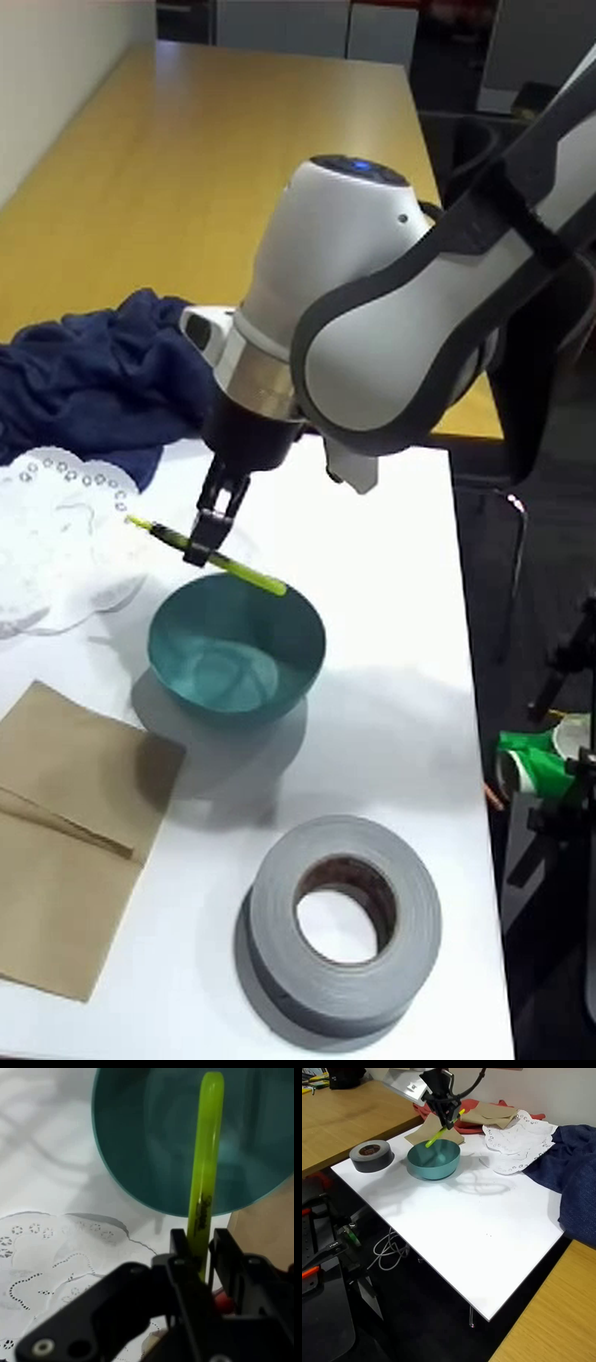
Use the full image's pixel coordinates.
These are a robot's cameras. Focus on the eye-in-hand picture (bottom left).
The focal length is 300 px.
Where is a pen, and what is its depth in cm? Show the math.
Pixel: (205, 1150)
Endpoints: (192, 1174), (215, 1177)
Span in pixels = √((215 - 192)² + (1177 - 1174)²) = 23 px
True span ≈ 1.2 cm
Distance = focal length · true span / span in pixels = 300 · 1.2 / 23 = 15.7 cm
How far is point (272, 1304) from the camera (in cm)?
9.3
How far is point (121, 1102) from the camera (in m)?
0.232
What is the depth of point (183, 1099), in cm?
25.9
